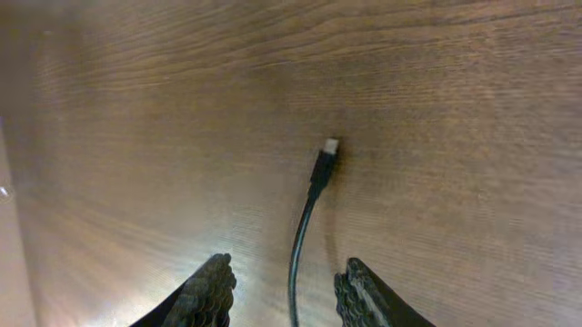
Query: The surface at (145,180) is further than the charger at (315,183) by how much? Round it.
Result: 5 inches
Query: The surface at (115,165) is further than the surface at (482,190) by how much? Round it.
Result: 8 inches
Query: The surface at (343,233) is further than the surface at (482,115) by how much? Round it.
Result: 2 inches
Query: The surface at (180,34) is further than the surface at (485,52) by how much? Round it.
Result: 4 inches
